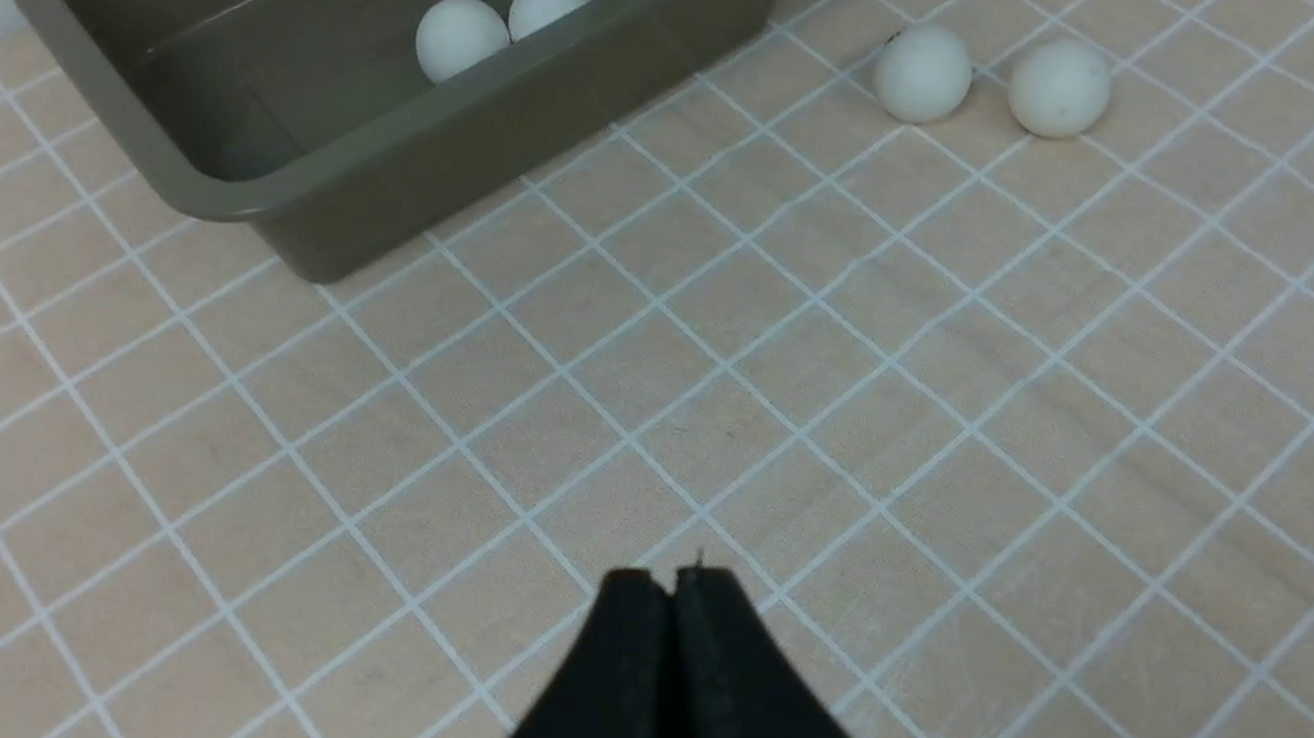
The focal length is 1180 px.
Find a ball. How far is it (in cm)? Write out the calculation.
Position in the image: (1060, 77)
Edge pixels: (1060, 39), (1060, 137)
Apparent span = 137 - 39 = 98 px
Physical span ~ 3.9 cm
Distance = focal length * physical span / apparent span = 1180 * 3.9 / 98 = 47.0 cm
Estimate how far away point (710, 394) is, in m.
0.44
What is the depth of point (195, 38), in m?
0.54
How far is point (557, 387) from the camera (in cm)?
43.9
